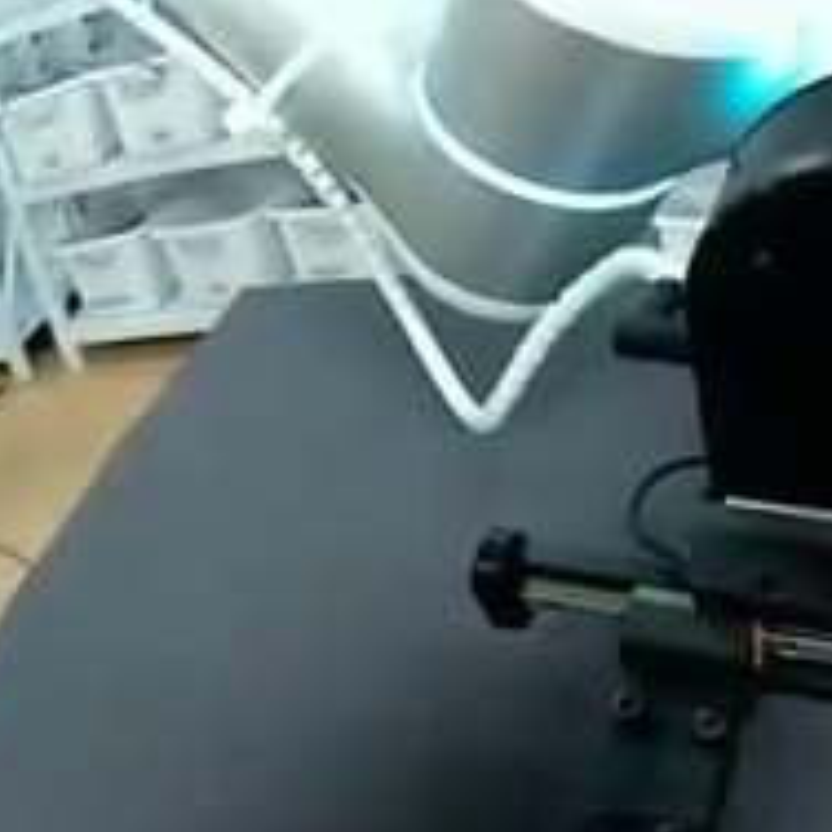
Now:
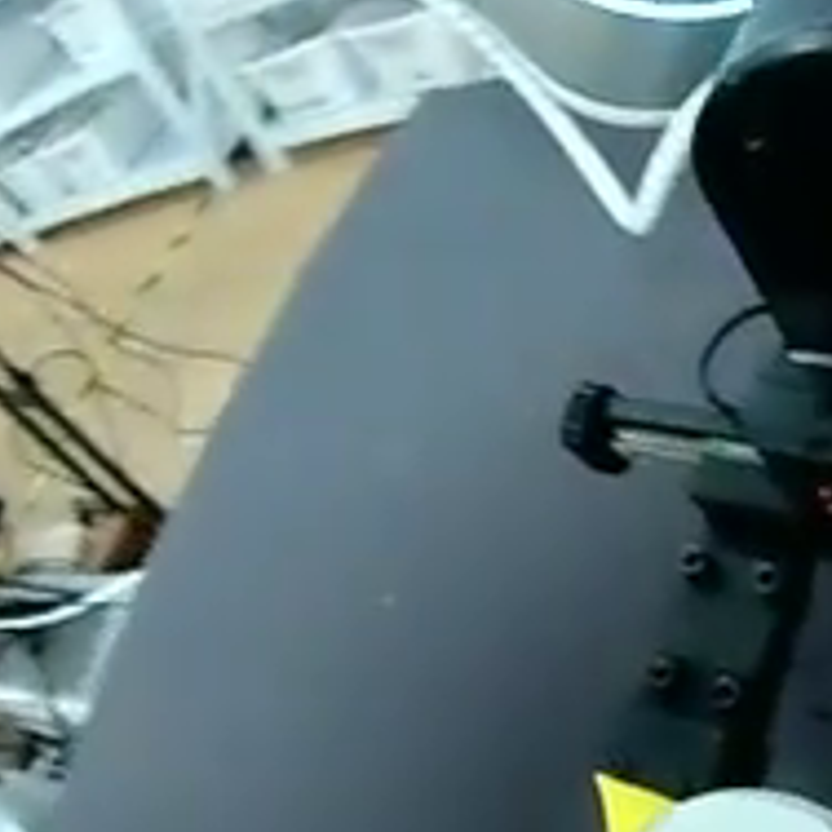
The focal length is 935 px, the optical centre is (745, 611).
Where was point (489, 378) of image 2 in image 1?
[305, 579]
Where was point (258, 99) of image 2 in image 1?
[65, 287]
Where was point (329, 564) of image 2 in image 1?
[132, 758]
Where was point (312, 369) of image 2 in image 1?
[120, 553]
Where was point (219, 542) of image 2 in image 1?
[14, 723]
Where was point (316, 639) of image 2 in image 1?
out of view
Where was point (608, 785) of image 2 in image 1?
out of view
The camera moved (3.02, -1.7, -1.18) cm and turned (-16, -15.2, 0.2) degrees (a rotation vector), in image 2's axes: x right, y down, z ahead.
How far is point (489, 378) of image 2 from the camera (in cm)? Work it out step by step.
Match in image 1: (305, 579)
Lens distortion: too large to triangulate
Depth ≈ 43.9 cm
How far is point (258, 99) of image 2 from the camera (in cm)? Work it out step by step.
Match in image 1: (65, 287)
Lens distortion: too large to triangulate
Depth ≈ 183.9 cm
